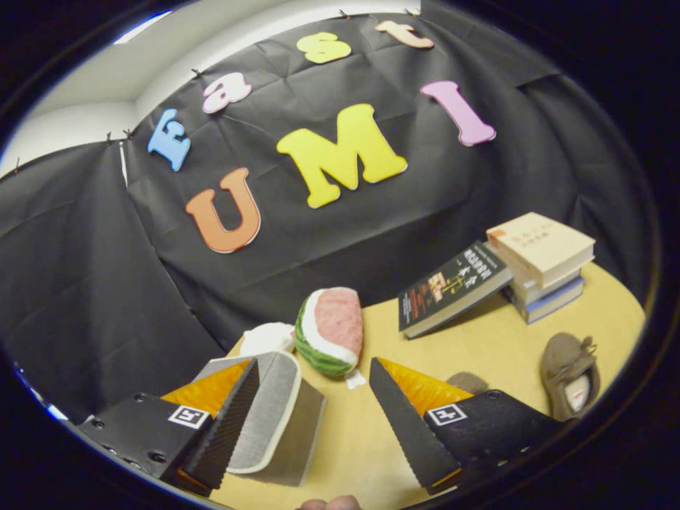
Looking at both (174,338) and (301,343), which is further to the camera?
(174,338)

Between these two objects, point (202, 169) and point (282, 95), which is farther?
point (202, 169)

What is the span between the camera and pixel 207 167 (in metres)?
0.748

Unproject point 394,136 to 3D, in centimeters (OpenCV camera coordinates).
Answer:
(18.9, -44.5, 63.9)

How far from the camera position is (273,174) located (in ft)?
2.408

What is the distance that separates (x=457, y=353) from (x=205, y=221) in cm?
96.2

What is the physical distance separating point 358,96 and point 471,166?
1.548ft

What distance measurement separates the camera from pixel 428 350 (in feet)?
1.297

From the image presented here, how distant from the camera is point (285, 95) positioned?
2.042 ft

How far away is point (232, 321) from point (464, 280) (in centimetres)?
91.2

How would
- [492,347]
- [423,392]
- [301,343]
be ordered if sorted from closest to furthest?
[423,392] < [492,347] < [301,343]

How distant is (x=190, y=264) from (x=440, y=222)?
0.987m

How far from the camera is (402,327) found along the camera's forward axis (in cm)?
46.3

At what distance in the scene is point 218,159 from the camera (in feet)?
2.412

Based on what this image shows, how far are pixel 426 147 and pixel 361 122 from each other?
235mm

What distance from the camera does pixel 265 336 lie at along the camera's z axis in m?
0.524

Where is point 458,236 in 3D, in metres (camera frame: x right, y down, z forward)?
(0.404, -0.074, 0.698)

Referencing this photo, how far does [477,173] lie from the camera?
0.621 meters

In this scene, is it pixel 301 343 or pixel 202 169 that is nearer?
pixel 301 343

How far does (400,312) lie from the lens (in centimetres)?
52.2

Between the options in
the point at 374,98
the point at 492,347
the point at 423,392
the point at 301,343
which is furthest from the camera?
the point at 374,98

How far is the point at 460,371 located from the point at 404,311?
0.232 meters

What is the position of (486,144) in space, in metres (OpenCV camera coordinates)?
(0.522, -0.438, 0.577)
